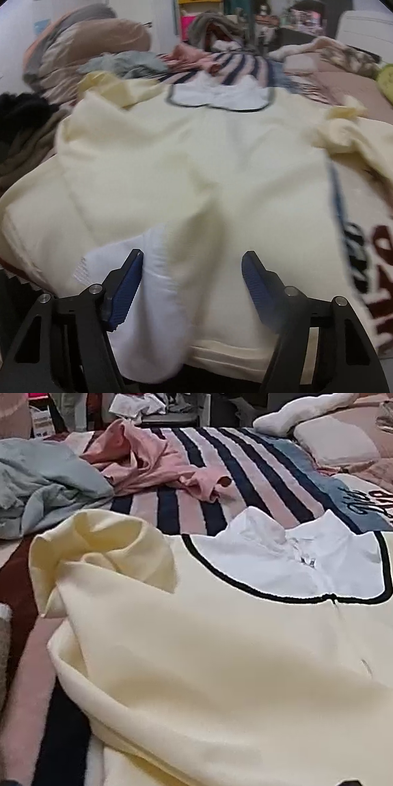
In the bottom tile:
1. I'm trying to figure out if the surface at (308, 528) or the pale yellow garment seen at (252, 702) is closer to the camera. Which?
the pale yellow garment seen at (252, 702)
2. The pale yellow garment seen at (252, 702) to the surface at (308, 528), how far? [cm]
approx. 34.2 cm
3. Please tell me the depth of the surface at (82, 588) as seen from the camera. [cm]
approx. 28.4 cm
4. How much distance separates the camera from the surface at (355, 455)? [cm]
approx. 88.4 cm
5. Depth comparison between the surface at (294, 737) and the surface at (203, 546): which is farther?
the surface at (203, 546)
